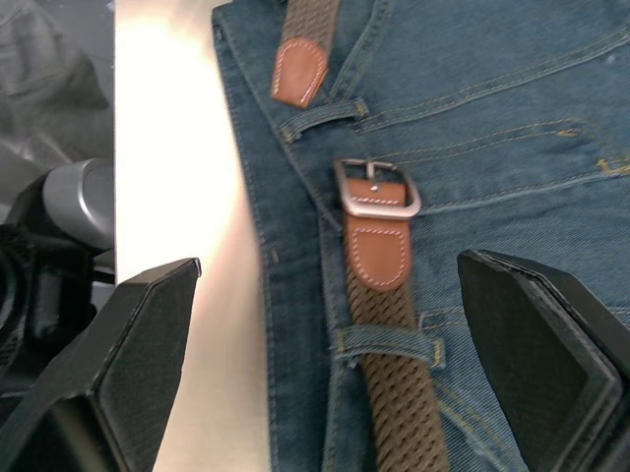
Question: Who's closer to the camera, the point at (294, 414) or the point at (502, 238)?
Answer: point at (294, 414)

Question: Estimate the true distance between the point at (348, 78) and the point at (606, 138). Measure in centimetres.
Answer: 15.3

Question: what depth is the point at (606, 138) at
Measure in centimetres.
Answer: 21.6

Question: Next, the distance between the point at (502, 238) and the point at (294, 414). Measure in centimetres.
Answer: 13.3

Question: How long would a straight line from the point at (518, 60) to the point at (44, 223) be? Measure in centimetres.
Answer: 41.0

